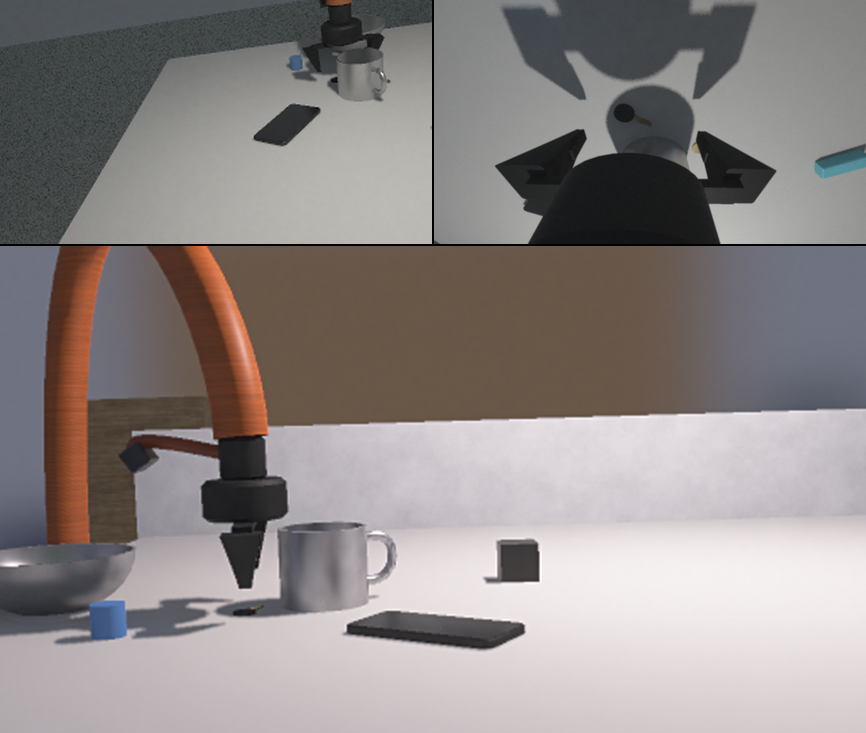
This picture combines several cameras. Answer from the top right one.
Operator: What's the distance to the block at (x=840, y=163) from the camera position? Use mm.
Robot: ~198 mm
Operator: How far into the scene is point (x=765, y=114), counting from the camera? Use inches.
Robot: ~6.7 in
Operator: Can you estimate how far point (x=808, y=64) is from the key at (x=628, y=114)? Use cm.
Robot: ~17.4 cm
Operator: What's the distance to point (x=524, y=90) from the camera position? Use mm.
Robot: ~154 mm
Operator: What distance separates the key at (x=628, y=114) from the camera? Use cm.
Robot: ~16.7 cm
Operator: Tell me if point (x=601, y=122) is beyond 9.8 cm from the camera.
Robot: Yep
